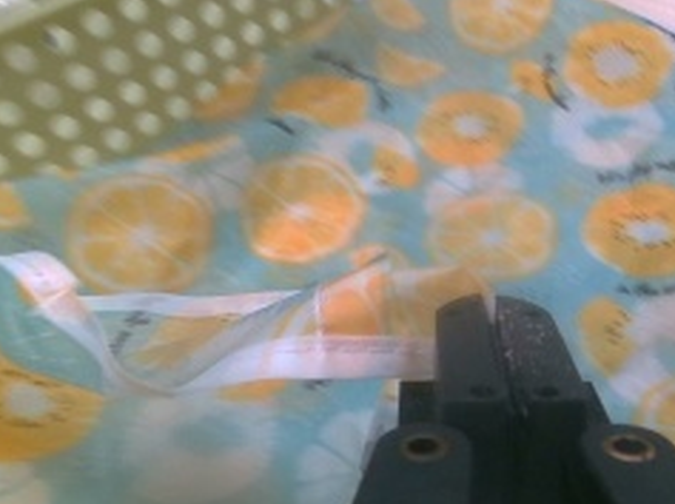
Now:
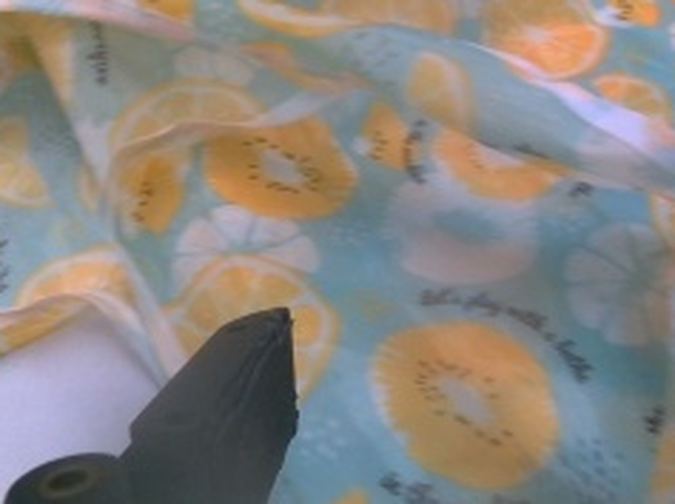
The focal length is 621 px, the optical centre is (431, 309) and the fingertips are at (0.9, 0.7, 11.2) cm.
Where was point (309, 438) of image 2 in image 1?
out of view
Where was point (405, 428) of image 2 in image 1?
out of view
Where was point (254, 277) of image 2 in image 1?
out of view
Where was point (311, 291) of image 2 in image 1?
out of view
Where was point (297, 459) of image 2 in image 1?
out of view
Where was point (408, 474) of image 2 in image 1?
out of view
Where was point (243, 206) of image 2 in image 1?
out of view
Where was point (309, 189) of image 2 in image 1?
[55, 420]
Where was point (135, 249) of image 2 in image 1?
out of view
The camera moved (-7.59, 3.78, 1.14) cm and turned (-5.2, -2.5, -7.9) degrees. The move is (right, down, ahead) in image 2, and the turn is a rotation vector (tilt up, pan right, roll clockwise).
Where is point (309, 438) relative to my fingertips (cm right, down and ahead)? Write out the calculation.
Match in image 1: out of view, so can't triangulate
Depth: about 14.0 cm
Right of the camera = (x - centre x) * depth / focal length = (309 - 431) * 14.0 / 621 = -2.8 cm
Down from the camera = (y - centre y) * depth / focal length = (438 - 309) * 14.0 / 621 = 2.9 cm
Offset = (right, down, depth) - fingertips = (-2.8, 2.9, 14.0) - (0.9, 0.7, 11.2) = (-3.7, 2.2, 2.8) cm
Between the fingers? no
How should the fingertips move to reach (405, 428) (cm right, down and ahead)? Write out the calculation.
Match in image 1: out of view, so can't triangulate
Depth: about 14.5 cm
Right of the camera = (x - centre x) * depth / focal length = (405 - 431) * 14.5 / 621 = -0.6 cm
Down from the camera = (y - centre y) * depth / focal length = (428 - 309) * 14.5 / 621 = 2.8 cm
Offset = (right, down, depth) - fingertips = (-0.6, 2.8, 14.5) - (0.9, 0.7, 11.2) = (-1.5, 2.1, 3.3) cm
Between the fingers? no
